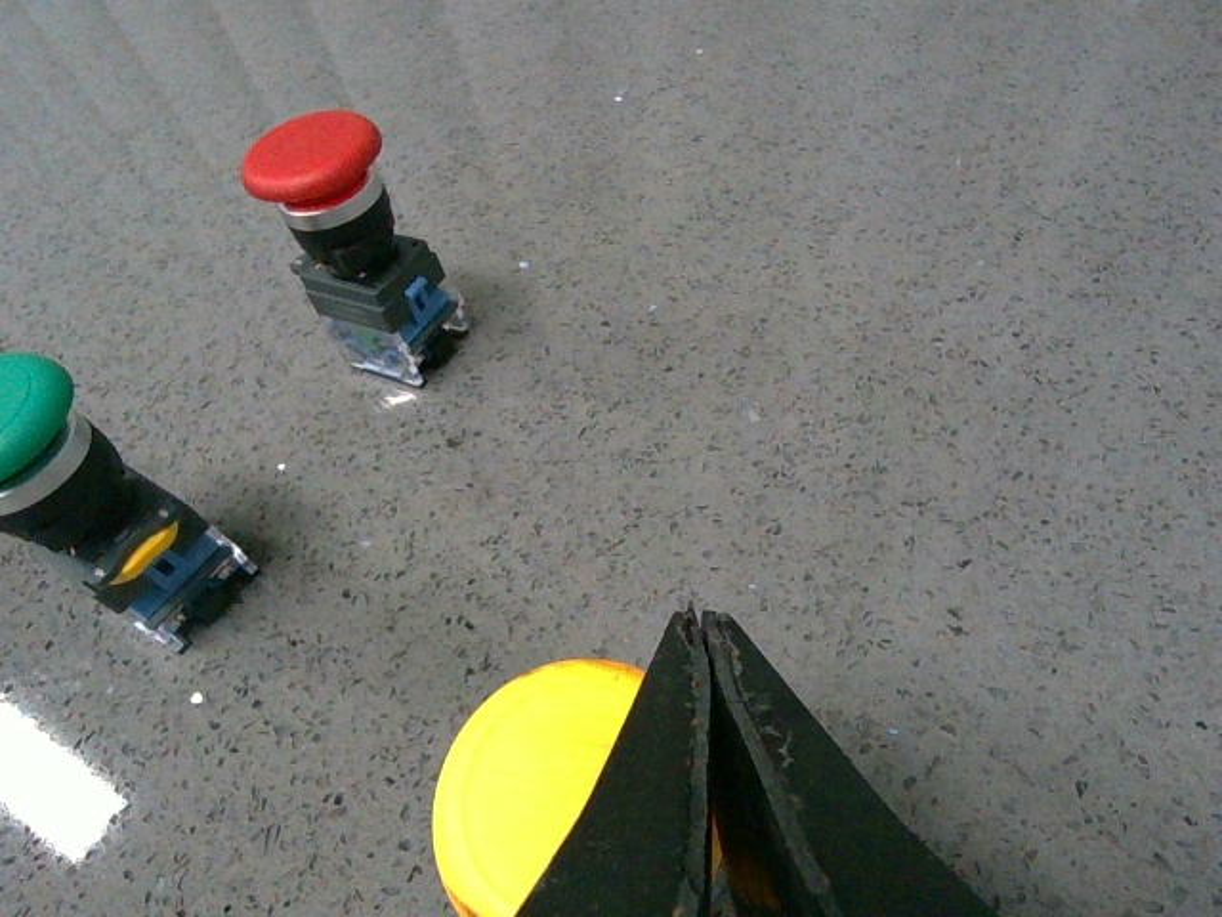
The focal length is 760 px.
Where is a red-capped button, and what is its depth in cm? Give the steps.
Position in the image: (312, 161)
Edge pixels: (245, 159), (373, 159)
Size in the image = 373 − 245 = 128 px
Physical size ≈ 3.3 cm
Depth = focal length × physical size / size in the image = 760 × 3.3 / 128 = 19.6 cm
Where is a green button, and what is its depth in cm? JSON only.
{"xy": [35, 386], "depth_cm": 14.9}
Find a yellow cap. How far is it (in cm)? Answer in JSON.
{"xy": [527, 755], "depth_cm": 9.2}
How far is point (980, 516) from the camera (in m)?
0.181
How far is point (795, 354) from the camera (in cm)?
21.9
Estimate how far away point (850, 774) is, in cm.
7.0
